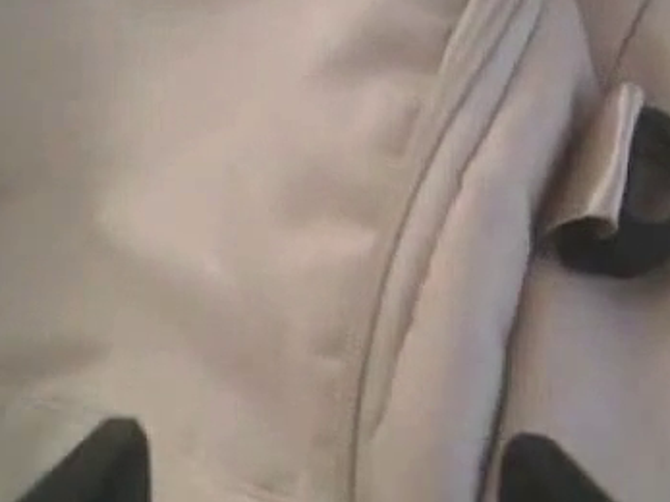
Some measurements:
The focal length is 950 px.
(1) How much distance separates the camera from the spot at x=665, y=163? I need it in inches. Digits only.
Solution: 9.0
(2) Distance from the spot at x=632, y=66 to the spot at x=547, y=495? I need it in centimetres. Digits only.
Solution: 17.6
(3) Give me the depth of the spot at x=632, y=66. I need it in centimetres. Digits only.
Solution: 25.0
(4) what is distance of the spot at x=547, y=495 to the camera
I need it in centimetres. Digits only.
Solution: 10.0
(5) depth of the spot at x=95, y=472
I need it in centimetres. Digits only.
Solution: 9.9
